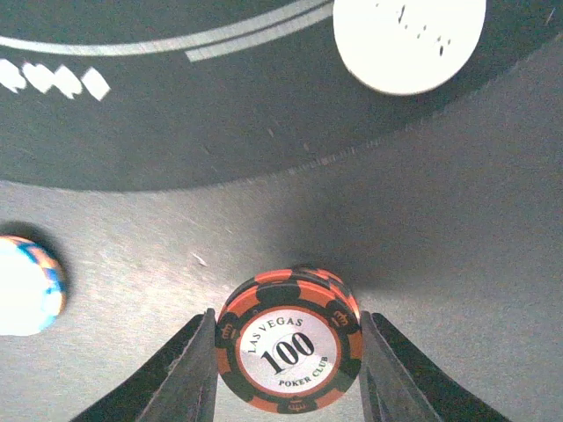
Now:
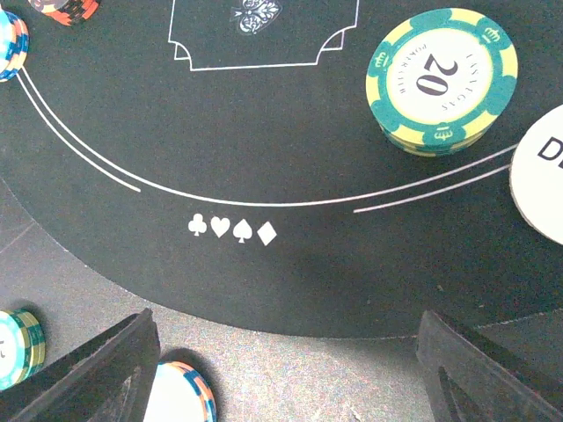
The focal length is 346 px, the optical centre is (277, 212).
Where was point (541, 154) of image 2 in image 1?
out of view
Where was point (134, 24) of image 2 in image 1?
out of view
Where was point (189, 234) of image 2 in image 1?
[5, 91]
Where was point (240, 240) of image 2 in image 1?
[69, 96]
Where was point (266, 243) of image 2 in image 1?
[99, 98]
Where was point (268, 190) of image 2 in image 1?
[96, 36]
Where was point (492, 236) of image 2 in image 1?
[316, 82]
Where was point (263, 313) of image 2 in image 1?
[102, 174]
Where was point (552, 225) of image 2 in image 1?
[363, 70]
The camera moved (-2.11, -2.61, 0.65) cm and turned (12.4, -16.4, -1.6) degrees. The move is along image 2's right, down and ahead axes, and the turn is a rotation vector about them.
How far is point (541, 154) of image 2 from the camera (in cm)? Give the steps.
In image 1: out of view, so can't triangulate
Estimated depth ~ 10.4 cm
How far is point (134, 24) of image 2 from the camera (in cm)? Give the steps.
In image 1: out of view, so can't triangulate
Estimated depth ~ 16.7 cm
